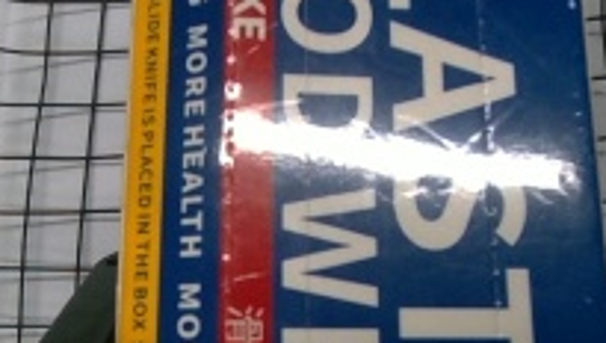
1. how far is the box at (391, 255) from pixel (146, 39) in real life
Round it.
3 cm.
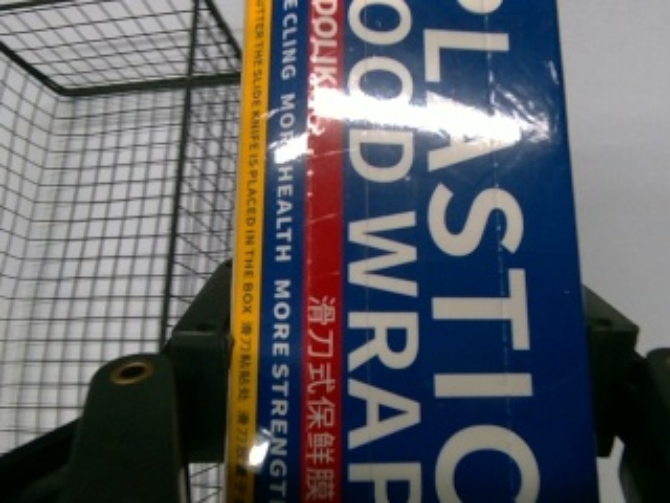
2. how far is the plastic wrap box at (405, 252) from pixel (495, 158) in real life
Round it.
2 cm.
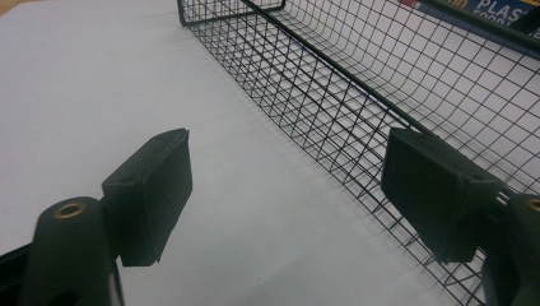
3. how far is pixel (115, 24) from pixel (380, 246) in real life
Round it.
34 cm.
